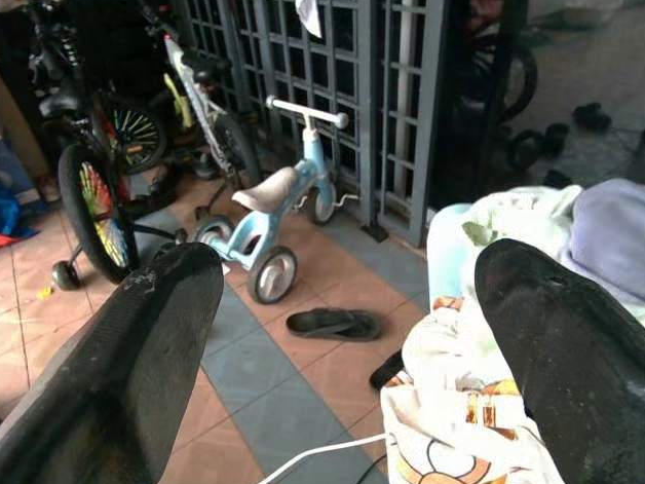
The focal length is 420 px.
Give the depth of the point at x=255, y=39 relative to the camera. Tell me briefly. Maybe 152 cm.
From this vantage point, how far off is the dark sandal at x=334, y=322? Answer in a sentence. Its depth is about 110 cm.
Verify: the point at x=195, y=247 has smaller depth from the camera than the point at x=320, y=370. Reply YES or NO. YES
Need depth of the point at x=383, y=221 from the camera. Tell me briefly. 139 cm, roughly.
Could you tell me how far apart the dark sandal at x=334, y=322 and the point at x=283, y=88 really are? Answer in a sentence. I get 90 cm.
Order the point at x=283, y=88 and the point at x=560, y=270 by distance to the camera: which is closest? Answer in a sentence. The point at x=560, y=270 is in front.
